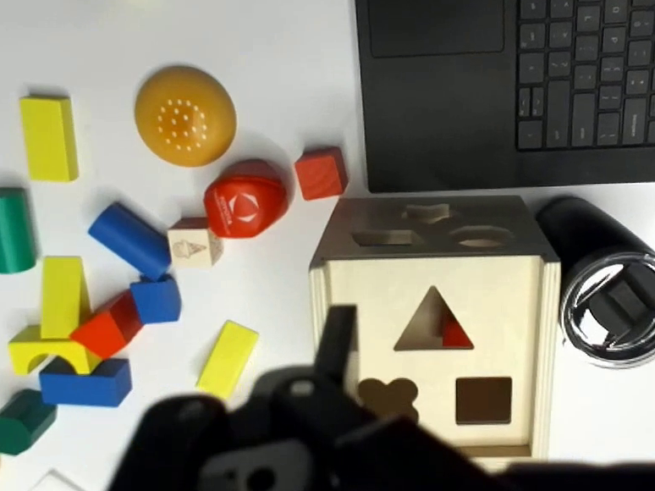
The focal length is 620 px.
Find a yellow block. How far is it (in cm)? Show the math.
Location: (46, 112)
Endpoints: (44, 97), (55, 180)
Size in pixels = √((55 - 44)² + (180 - 97)²) = 84 px
Actual size ≈ 5.8 cm
Distance from the camera = focal length × actual size / size in pixels = 620 × 5.8 / 84 = 42.8 cm
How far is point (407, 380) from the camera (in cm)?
37.4
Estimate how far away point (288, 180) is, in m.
0.456
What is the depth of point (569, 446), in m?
0.545
